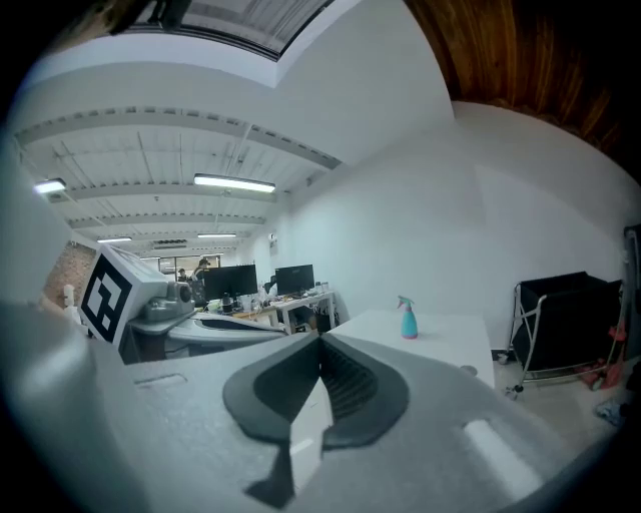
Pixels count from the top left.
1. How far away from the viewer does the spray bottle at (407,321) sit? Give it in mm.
About 627 mm.
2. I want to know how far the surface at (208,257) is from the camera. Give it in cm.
I'd say 443.5 cm.
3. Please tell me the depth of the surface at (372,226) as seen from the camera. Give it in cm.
Looks like 182.0 cm.
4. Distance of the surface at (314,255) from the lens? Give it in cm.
Somewhere near 264.9 cm.
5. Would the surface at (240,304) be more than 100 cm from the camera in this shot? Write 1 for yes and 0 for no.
1
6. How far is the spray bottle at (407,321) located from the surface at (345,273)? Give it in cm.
Around 155.2 cm, point to point.
